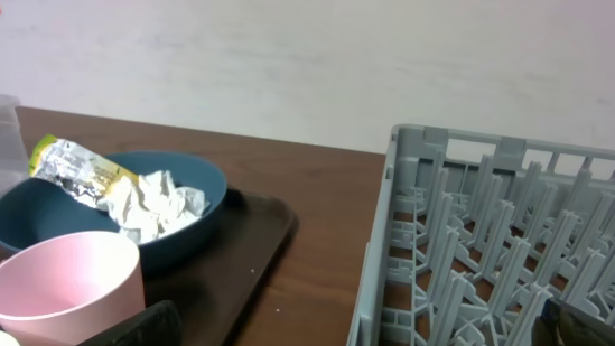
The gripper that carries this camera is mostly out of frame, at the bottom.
**Say how far the tool tip is from the bowl at [39, 214]. Use millimetres. A rough figure will do.**
405 millimetres

